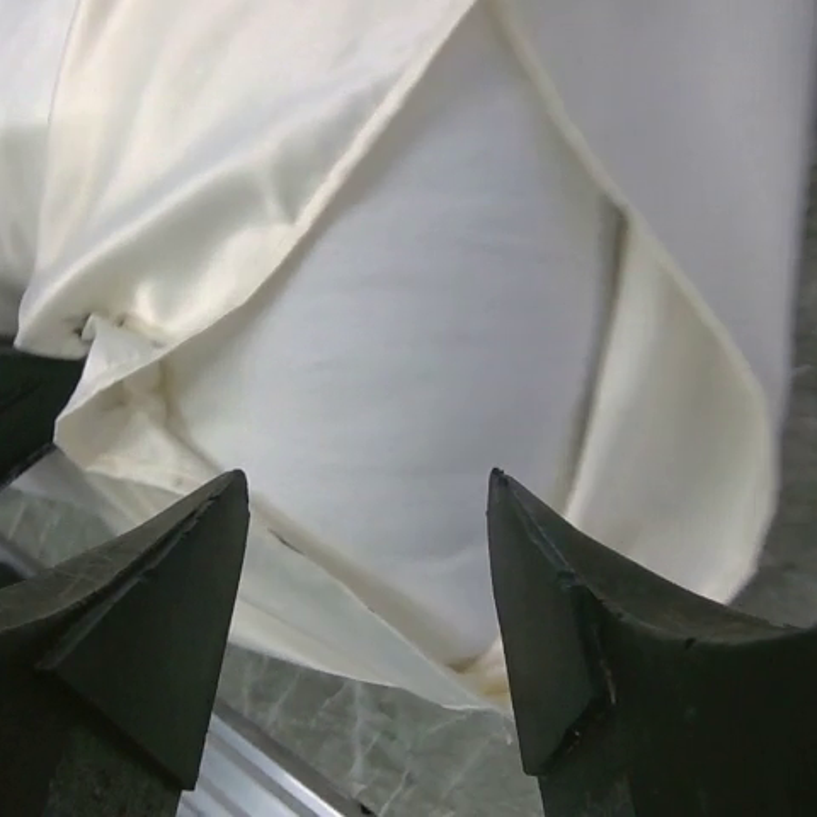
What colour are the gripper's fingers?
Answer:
Black or very dark grey
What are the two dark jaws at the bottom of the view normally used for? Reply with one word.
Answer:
Gripping
Would you say the spot seen at [428, 341] is less than 12 cm from the gripper's fingertips?
Answer:
Yes.
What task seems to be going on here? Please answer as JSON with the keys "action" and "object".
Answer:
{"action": "handling with a gripper", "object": "pale fabric item"}
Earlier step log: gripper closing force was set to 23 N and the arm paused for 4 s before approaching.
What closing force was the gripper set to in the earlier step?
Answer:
23 N
